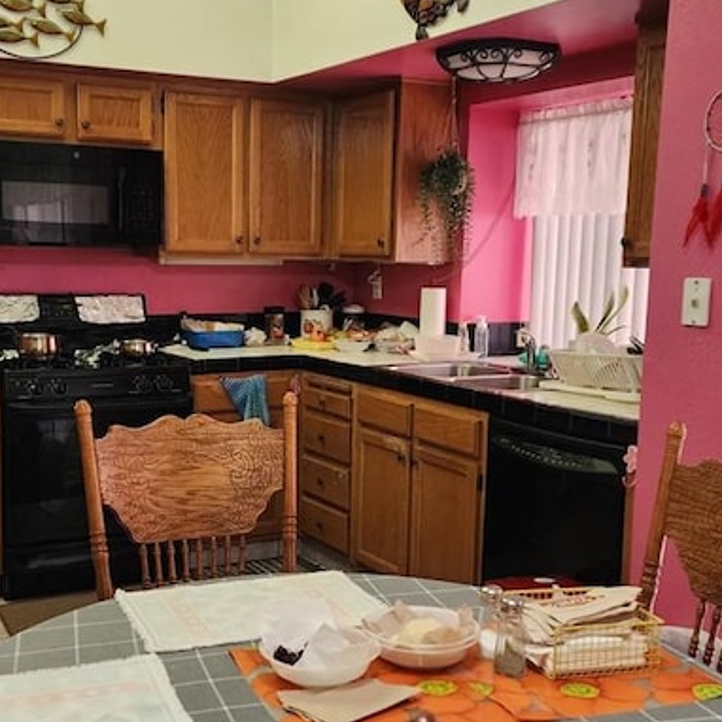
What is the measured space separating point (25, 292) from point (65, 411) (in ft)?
2.97

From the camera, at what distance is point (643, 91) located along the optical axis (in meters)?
3.12

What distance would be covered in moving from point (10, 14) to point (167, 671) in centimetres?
350

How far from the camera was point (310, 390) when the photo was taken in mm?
4522

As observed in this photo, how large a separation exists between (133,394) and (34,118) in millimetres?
1298

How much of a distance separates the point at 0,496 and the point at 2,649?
261 centimetres

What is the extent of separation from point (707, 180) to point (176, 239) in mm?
2673

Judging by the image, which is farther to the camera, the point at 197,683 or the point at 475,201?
the point at 475,201

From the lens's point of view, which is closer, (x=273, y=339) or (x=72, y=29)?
(x=72, y=29)

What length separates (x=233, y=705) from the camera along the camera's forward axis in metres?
1.32

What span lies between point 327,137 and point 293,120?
20 cm

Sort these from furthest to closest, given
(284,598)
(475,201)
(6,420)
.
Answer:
(475,201)
(6,420)
(284,598)

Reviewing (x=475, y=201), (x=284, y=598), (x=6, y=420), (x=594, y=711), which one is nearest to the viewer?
(x=594, y=711)

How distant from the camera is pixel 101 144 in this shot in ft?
14.6

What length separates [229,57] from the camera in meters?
4.64

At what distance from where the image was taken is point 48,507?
3.98 metres

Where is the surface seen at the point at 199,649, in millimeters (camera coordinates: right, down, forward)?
(-251, 448, 1508)

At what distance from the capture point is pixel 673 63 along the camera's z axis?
2.74m

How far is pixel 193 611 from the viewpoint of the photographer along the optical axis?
5.48 feet

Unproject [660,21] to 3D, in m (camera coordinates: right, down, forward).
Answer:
(0.90, -1.02, 3.14)

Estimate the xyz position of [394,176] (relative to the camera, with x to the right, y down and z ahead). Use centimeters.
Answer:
(14, -83, 454)

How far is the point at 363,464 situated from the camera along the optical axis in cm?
415

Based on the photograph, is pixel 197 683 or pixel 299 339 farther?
pixel 299 339
